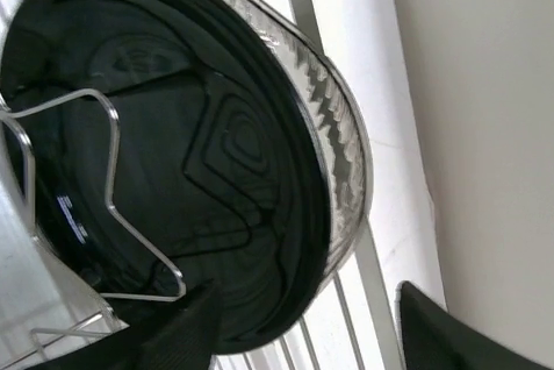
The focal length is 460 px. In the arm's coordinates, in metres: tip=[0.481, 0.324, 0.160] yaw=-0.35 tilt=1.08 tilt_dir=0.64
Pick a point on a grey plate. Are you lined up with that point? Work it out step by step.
Grey plate: pixel (345, 151)
Going straight down, the gripper lands at: (279, 284)
Error right in the image: about 0.007 m
Error up in the image: about 0.045 m
Image right, in the arm's axes = (cos(yaw), sin(yaw)) = (cos(-0.35), sin(-0.35)) = (0.939, -0.343)
Image up, in the arm's axes = (-sin(yaw), cos(yaw)) = (0.343, 0.939)
Move = error right * image right + error up * image up = 0.007 * (0.939, -0.343) + 0.045 * (0.343, 0.939) = (0.022, 0.040) m
Goal = tip + move = (0.481, 0.324) + (0.022, 0.040) = (0.503, 0.364) m
Length of the move = sqrt(0.022^2 + 0.040^2) = 0.046 m
Lined up (within 0.02 m)? 0.046 >= 0.02, so no
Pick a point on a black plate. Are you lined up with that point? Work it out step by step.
Black plate: pixel (188, 151)
Going straight down, the gripper lands at: (279, 284)
Error right in the image: about -0.023 m
Error up in the image: about 0.046 m
Image right, in the arm's axes = (cos(yaw), sin(yaw)) = (cos(-0.35), sin(-0.35)) = (0.939, -0.343)
Image up, in the arm's axes = (-sin(yaw), cos(yaw)) = (0.343, 0.939)
Move = error right * image right + error up * image up = -0.023 * (0.939, -0.343) + 0.046 * (0.343, 0.939) = (-0.006, 0.051) m
Goal = tip + move = (0.481, 0.324) + (-0.006, 0.051) = (0.475, 0.375) m
Length of the move = sqrt((-0.006)^2 + 0.051^2) = 0.051 m
Lined up (within 0.02 m)? 0.051 >= 0.02, so no
